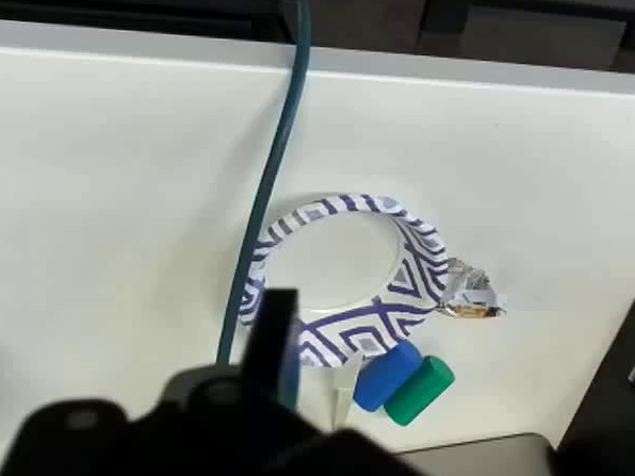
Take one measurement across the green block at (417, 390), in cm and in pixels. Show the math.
Physical size ≈ 6.8 cm
Endpoints: (390, 418), (445, 363)
Size in the image = √((445 − 390)² + (418 − 363)²) = 78 px
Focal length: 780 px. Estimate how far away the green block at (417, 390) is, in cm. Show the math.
Depth = focal length × physical size ÷ size in the image = 780 × 6.8 ÷ 78 = 68.0 cm
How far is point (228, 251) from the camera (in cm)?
54.4
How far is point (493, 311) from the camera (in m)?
0.602
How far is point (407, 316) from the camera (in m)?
0.583
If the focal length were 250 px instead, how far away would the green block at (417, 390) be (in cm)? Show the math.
Depth = focal length × physical size ÷ size in the image = 250 × 6.8 ÷ 78 = 21.8 cm
